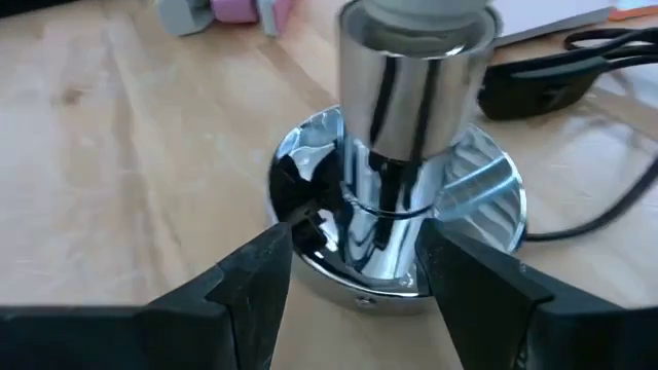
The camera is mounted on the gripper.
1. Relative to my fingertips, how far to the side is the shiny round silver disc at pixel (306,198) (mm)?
Roughly 19 mm to the left for the shiny round silver disc at pixel (306,198).
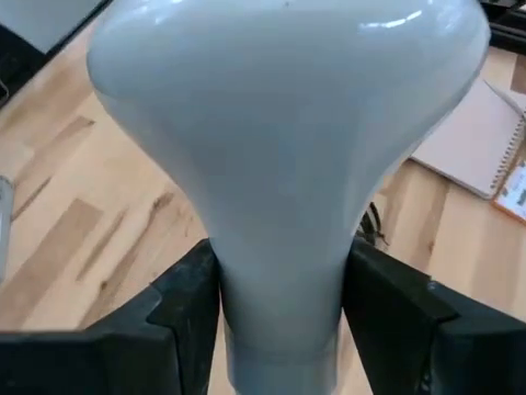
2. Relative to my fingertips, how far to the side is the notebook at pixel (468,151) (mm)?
Roughly 278 mm to the right for the notebook at pixel (468,151).
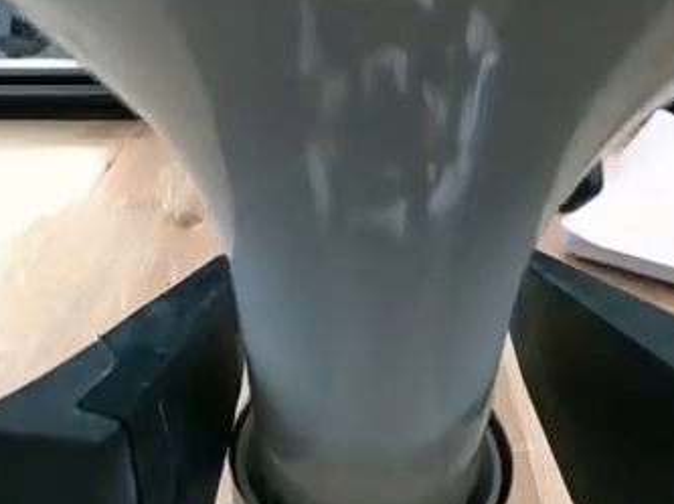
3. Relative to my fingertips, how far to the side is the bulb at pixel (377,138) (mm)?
Roughly 5 mm to the left for the bulb at pixel (377,138).
